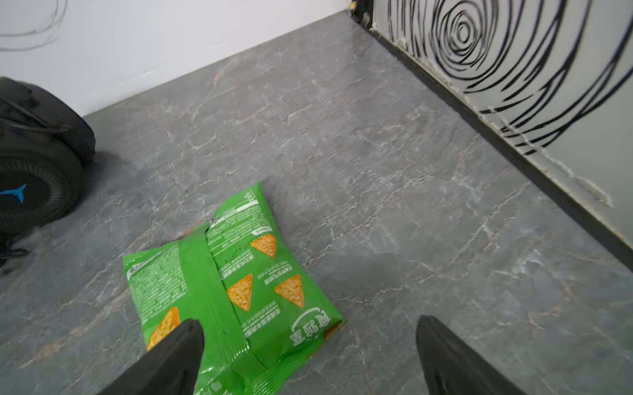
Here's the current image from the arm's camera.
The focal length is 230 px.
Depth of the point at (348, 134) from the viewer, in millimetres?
~245 mm
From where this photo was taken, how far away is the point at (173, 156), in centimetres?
~27.0 cm
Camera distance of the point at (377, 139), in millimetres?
~236 mm
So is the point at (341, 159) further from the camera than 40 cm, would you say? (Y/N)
N
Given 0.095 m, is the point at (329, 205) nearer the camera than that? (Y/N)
N
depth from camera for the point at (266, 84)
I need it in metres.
~0.313 m
